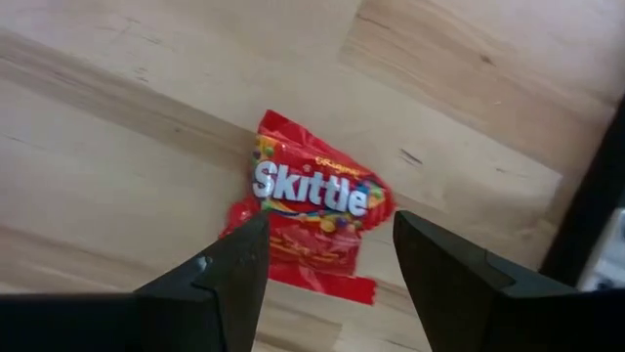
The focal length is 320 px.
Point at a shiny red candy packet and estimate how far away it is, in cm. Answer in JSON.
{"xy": [326, 198], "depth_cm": 12.8}
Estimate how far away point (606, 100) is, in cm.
16.5
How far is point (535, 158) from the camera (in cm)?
16.4
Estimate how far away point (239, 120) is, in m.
0.140
